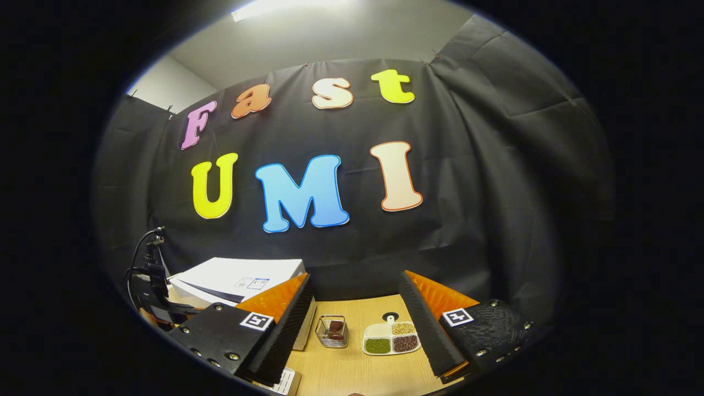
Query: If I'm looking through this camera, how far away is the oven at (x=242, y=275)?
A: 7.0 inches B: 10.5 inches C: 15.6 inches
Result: C
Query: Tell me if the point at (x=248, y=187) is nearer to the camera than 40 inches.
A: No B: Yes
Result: B
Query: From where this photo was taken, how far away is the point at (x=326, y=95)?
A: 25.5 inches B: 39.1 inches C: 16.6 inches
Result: A
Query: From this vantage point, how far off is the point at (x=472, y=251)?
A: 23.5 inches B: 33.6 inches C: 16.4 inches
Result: A
